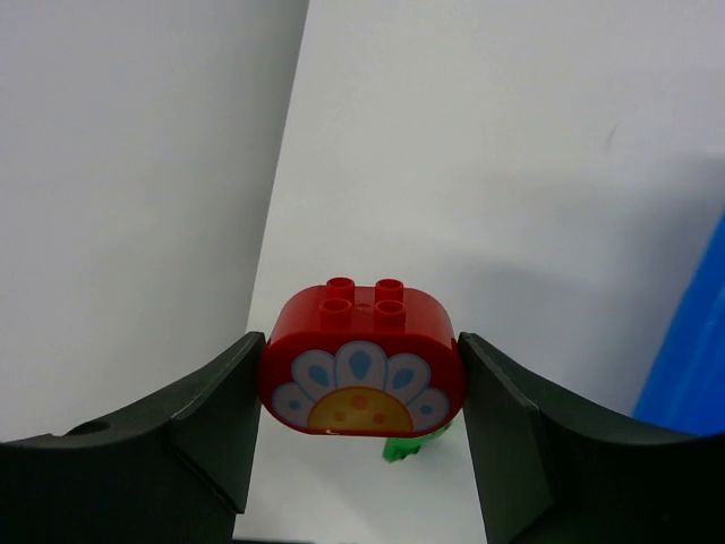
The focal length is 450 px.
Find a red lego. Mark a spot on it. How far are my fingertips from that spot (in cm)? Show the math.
Where the fingertips would meet: pixel (362, 342), depth ≈ 14.9 cm
Red lego: pixel (360, 362), depth ≈ 12.6 cm
Forward = object depth − fingertip depth = 12.6 − 14.9 = -2.3 cm
Right of the fingertips ≈ 0.0 cm
Down from the fingertips ≈ 0.2 cm
Distance = √(forward² + right² + down²) = √((-2.3)² + 0.0² + 0.2²) = 2.3 cm
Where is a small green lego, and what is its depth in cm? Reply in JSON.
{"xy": [399, 448], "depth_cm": 33.2}
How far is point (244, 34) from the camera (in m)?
0.532
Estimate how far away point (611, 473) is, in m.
0.057
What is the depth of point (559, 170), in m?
0.284
